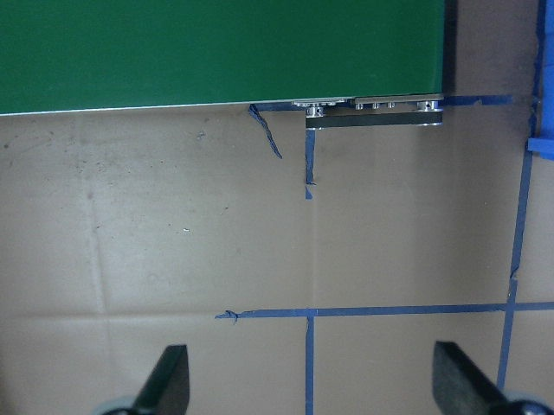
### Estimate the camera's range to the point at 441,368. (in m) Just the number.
0.138

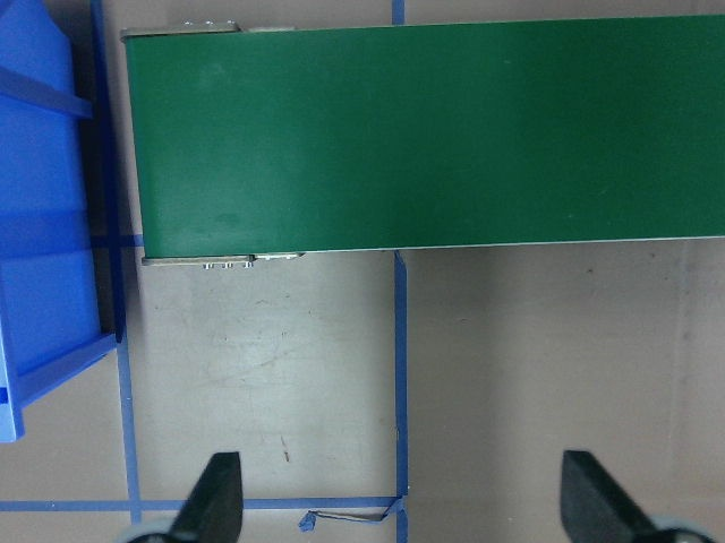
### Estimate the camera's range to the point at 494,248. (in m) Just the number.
0.441

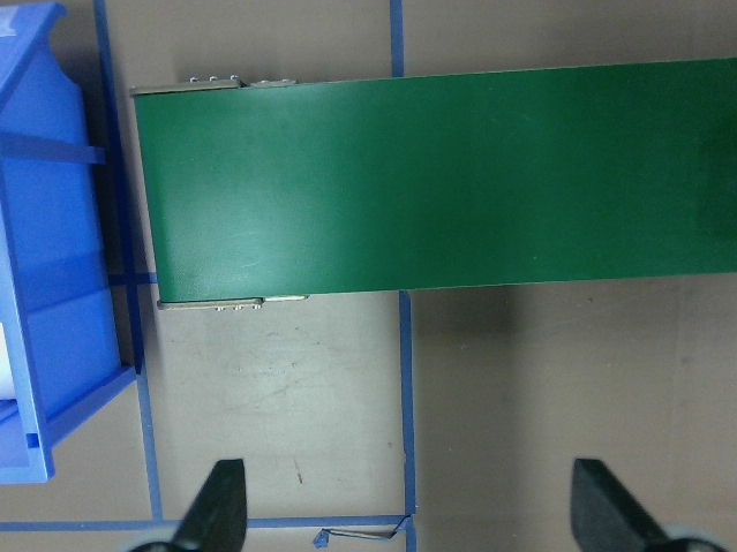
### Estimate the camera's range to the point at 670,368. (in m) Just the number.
0.471

